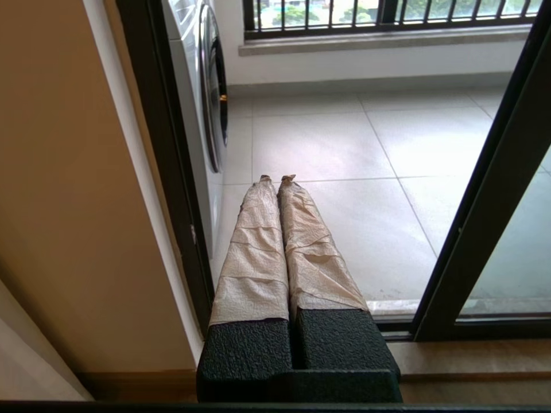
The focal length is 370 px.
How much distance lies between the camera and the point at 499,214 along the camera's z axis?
0.727 metres

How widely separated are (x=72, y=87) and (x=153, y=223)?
8.96 inches

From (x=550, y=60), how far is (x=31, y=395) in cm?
100.0

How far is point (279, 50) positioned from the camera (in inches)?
84.00

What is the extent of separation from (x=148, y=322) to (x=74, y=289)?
0.159 m

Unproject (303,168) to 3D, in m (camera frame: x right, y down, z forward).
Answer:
(0.124, -0.168, 1.696)

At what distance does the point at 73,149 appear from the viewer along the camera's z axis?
18.20 inches

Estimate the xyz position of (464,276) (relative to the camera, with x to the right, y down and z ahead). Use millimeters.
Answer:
(411, 153, 849)

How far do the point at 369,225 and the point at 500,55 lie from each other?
1.548 m

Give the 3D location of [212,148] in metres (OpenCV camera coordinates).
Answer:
(-0.176, -0.159, 1.027)

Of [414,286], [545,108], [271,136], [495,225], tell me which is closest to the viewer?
[545,108]

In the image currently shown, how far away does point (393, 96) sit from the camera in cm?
222.4

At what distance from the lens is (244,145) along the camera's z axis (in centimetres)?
185.5

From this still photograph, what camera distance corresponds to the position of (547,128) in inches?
23.84

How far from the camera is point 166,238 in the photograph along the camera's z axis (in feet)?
2.141

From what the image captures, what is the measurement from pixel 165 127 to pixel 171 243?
0.242m

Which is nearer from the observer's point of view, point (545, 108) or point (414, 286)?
point (545, 108)

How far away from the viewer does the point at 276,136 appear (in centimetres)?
191.7

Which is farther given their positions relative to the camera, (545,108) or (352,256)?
(352,256)

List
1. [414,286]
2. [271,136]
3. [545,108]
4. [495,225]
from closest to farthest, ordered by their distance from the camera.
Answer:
[545,108], [495,225], [414,286], [271,136]

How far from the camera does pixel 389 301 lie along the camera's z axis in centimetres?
114.9

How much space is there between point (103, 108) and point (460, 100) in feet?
7.191

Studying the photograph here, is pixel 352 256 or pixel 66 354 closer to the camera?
pixel 66 354
